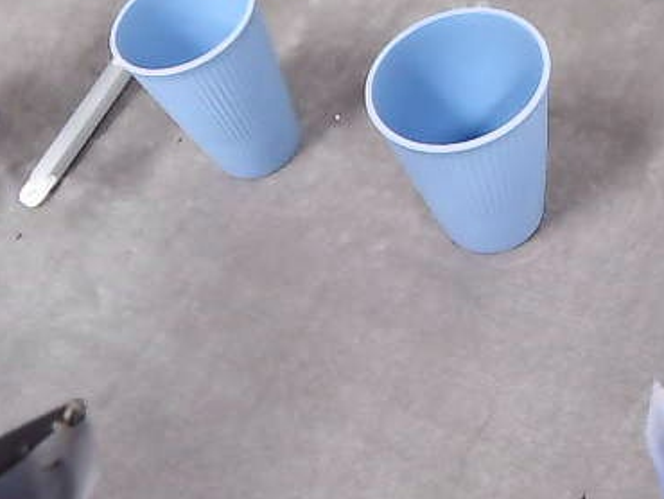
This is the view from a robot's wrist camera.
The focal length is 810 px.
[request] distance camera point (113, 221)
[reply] The range from the camera to point (113, 221) is 52.8 cm.
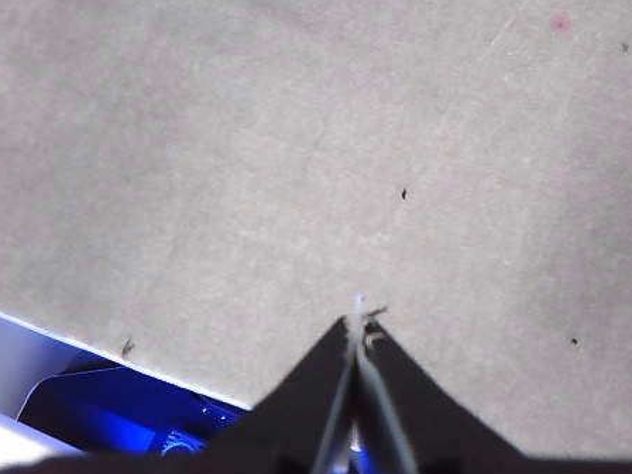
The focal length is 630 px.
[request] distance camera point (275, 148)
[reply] The range from the camera to point (275, 148) is 35.1 cm.
